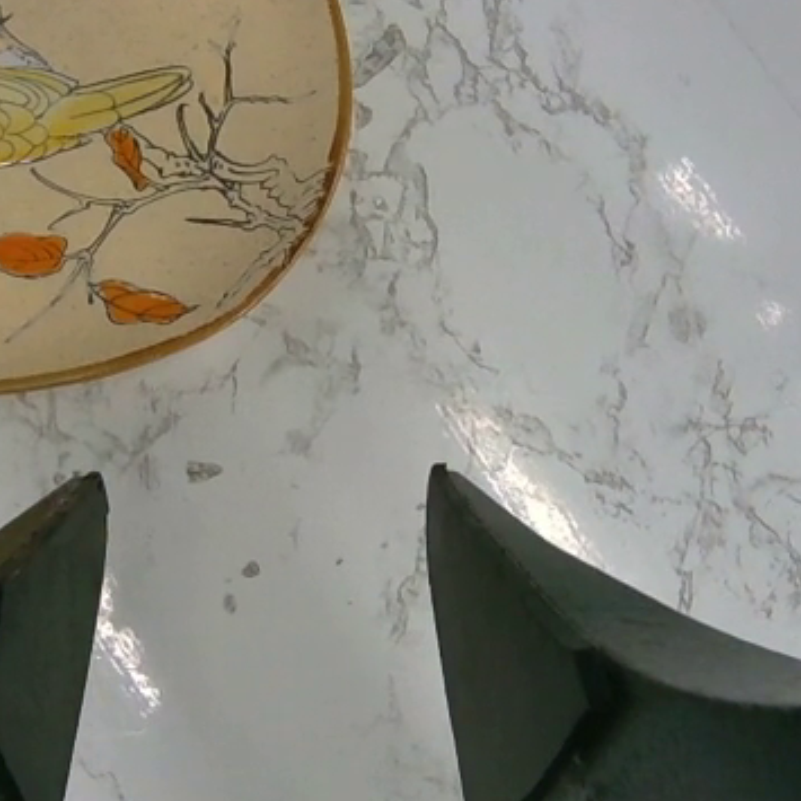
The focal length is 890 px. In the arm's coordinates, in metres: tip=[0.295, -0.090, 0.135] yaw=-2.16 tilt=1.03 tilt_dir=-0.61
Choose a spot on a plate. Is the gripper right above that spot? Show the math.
Plate: at (5, 98)
Where the gripper would land: (252, 507)
Gap right in the picture ≈ -0.077 m
Gap up in the picture ≈ 0.126 m
Picture right, in the arm's axes = (cos(yaw), sin(yaw)) = (cos(-2.16), sin(-2.16)) = (-0.556, -0.831)
Picture up, in the arm's axes = (-sin(yaw), cos(yaw)) = (0.831, -0.556)
Move = gap right × picture right + gap up × picture up = -0.077 × (-0.556, -0.831) + 0.126 × (0.831, -0.556) = (0.148, -0.006) m
New position = tip + move = (0.295, -0.090) + (0.148, -0.006) = (0.443, -0.096) m
Length of the move = √(0.148² + (-0.006)²) = 0.148 m
Lined up (within 0.02 m)? 0.148 ≥ 0.02, so no
